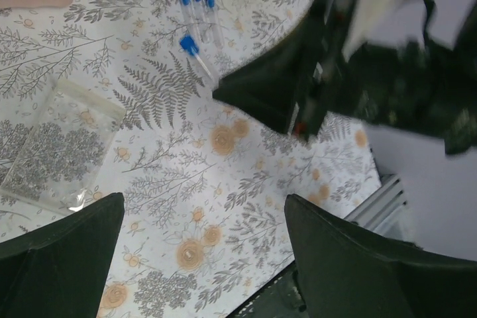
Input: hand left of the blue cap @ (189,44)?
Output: No
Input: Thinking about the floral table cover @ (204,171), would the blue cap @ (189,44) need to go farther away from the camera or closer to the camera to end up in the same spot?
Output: Farther
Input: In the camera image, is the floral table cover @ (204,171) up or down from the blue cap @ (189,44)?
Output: Down
